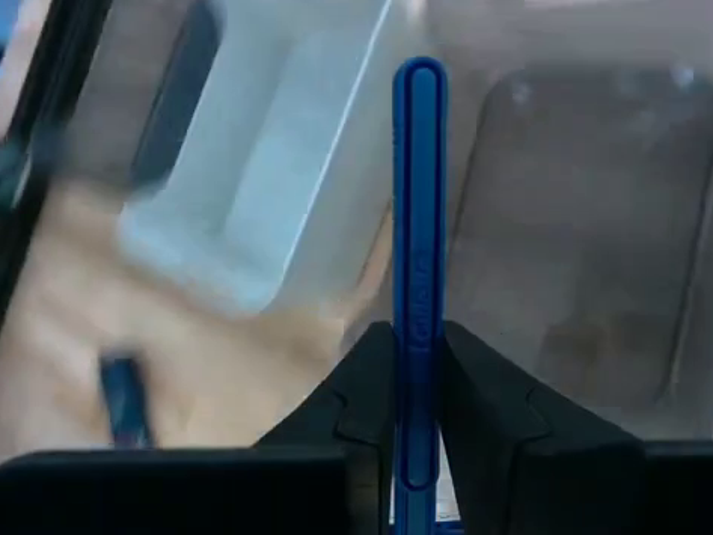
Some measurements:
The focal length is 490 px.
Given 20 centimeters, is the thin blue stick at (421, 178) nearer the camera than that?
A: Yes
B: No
A
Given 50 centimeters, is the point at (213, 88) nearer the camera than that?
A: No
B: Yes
B
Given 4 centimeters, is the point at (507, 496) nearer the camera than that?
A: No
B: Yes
A
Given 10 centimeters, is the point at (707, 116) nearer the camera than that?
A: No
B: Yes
A
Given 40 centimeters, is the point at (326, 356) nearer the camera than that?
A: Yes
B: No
A
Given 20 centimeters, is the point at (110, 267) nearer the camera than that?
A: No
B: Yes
A
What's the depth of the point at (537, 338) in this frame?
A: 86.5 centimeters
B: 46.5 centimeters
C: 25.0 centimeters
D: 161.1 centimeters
C
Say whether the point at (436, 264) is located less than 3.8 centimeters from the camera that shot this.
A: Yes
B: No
B
